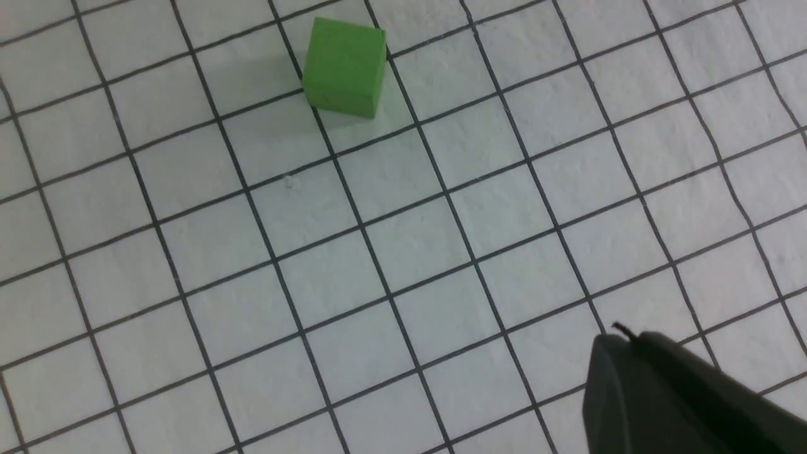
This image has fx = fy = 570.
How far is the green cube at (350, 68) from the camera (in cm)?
27.0
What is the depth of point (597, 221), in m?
0.302
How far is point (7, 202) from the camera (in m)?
0.288
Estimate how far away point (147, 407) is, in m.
0.279
